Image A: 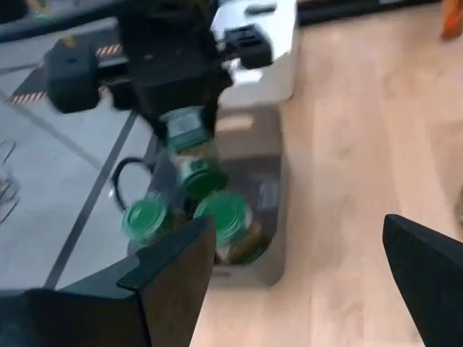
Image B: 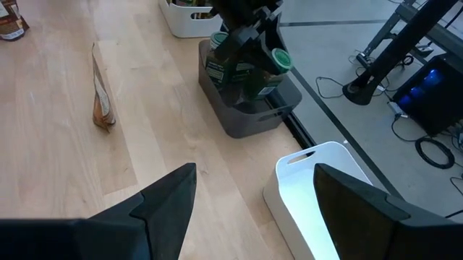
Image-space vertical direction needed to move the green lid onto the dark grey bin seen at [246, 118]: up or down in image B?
down
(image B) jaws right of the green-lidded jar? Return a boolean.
False
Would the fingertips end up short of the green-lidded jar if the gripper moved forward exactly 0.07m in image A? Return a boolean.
True
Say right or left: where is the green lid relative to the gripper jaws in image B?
right
